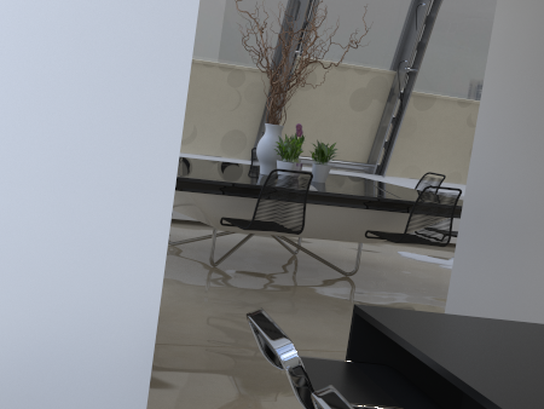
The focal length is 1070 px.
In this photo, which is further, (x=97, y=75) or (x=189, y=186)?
(x=189, y=186)

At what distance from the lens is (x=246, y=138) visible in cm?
1196

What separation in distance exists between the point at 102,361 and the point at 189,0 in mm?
1066

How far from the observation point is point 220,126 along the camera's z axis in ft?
38.6

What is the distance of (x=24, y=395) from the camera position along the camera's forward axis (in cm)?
307

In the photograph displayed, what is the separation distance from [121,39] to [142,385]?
1.01 m

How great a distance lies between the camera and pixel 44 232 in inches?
119

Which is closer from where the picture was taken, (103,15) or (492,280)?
(103,15)

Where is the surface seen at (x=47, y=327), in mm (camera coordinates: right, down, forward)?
(-650, 355, 3057)

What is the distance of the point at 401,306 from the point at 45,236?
5352 mm

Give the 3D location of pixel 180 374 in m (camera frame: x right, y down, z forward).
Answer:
(-0.44, 0.82, 5.14)

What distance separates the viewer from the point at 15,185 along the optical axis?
2994mm

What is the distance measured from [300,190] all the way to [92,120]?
201 inches

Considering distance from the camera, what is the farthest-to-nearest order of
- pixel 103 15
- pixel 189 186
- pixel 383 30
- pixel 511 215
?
pixel 383 30
pixel 189 186
pixel 511 215
pixel 103 15

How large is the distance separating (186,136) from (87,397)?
8.68 meters

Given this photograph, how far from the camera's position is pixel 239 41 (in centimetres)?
1151

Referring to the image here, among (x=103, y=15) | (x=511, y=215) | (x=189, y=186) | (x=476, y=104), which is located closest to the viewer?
(x=103, y=15)

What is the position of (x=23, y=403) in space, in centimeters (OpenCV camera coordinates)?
(-73, 58, 307)

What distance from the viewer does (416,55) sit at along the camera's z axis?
1218 cm

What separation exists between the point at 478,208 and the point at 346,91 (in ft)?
19.9

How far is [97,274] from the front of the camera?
307 centimetres

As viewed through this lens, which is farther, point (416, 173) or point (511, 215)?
point (416, 173)

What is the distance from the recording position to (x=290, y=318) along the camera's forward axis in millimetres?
6968
